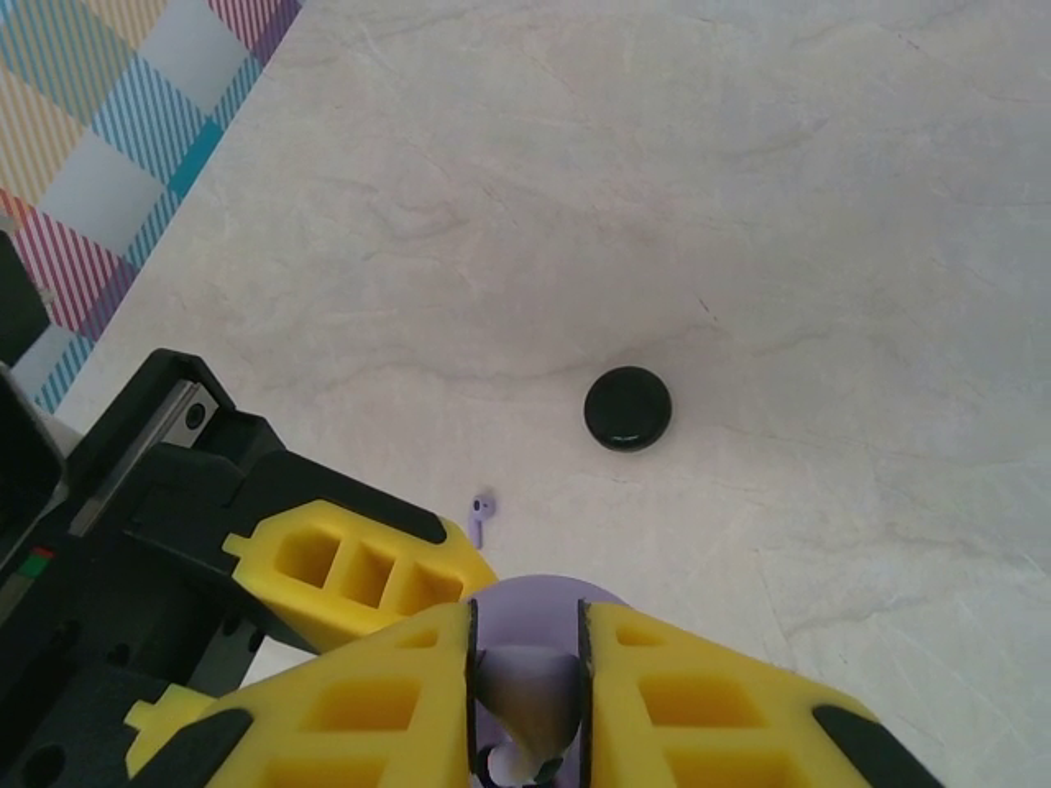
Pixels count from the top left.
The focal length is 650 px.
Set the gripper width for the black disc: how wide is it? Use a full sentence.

The span of the black disc from edge to edge is 4.7 cm.

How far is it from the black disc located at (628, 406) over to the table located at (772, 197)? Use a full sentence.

The straight-line distance between the black disc and the table is 15.9 cm.

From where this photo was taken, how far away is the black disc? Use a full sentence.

The distance between the lens and the black disc is 36.1 cm.

